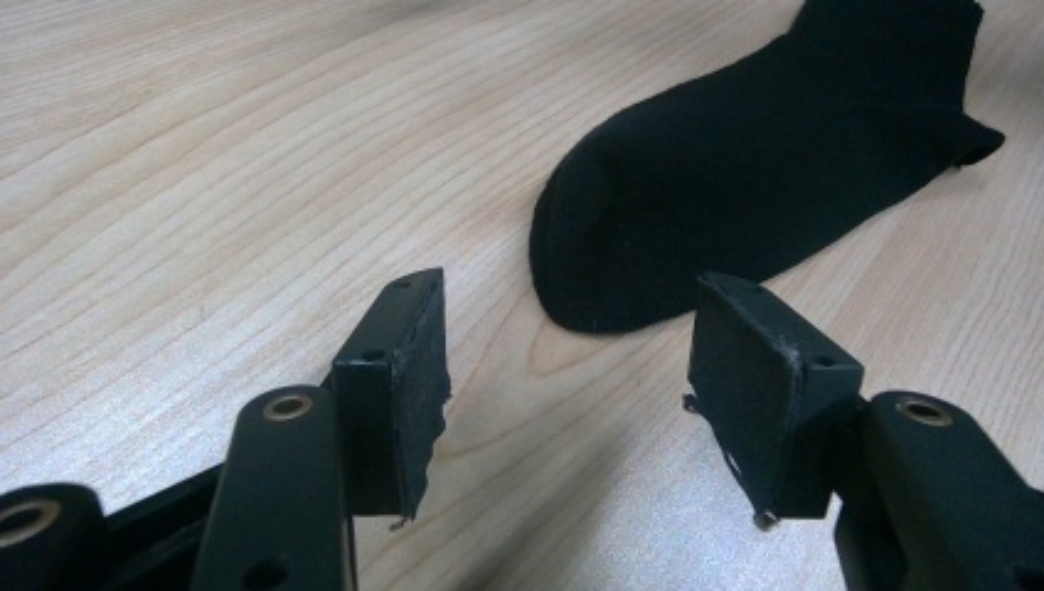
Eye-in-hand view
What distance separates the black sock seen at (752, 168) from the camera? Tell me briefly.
Close to 17.0 centimeters.

